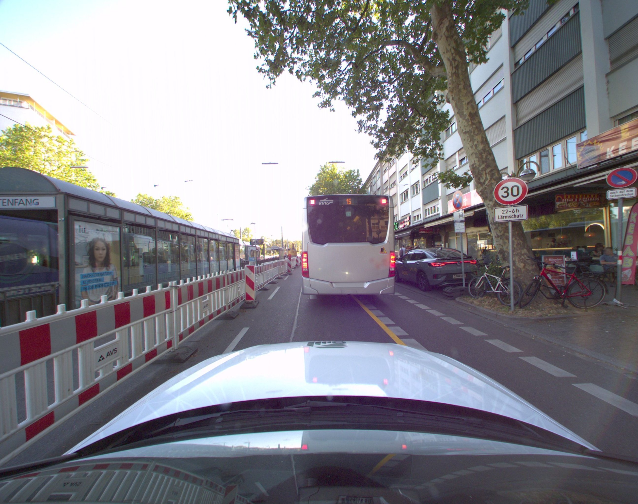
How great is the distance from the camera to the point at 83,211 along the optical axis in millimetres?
4860

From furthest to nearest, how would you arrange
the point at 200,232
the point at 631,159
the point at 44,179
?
the point at 200,232
the point at 631,159
the point at 44,179

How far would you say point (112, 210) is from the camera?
18.4 ft

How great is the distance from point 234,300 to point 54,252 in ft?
16.3

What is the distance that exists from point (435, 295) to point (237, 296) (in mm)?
6317

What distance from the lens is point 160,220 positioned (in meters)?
7.59

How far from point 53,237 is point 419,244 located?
25220 millimetres

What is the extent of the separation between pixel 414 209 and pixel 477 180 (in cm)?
2051

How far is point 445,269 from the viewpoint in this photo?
26.8ft

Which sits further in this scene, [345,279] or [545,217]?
[545,217]

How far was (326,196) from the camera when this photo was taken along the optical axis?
253 inches

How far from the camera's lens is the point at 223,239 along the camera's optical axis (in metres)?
13.6

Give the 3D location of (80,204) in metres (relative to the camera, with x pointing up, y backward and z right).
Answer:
(0.92, -4.78, -4.87)

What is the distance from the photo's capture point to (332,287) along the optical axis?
636cm

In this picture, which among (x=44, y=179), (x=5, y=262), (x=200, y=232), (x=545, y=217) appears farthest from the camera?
(x=545, y=217)

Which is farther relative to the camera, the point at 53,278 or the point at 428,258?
the point at 428,258

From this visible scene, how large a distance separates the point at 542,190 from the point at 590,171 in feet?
4.49

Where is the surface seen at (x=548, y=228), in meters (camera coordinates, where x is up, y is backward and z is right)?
(1.55, -16.50, 15.58)

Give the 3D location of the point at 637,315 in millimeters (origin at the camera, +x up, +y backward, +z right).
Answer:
(-1227, -4549, 5990)

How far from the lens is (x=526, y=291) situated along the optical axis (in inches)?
228

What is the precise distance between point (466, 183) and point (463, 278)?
2868mm

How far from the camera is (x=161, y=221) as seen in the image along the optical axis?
7.65 metres

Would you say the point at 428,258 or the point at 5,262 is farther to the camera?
the point at 428,258
